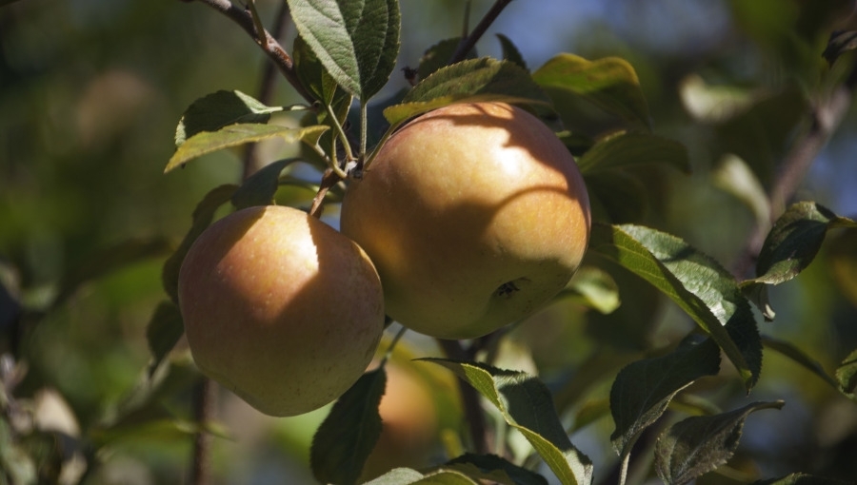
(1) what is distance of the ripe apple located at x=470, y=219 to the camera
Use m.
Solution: 0.419 meters
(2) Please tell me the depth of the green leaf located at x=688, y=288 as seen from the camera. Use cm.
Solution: 45.6 centimeters
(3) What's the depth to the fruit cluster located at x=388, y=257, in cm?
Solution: 43.3 centimeters
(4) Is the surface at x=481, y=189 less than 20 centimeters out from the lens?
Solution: no
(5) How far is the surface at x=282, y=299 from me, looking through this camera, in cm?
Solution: 41.4 centimeters
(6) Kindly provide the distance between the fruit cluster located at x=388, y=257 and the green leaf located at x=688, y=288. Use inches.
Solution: 4.0 inches
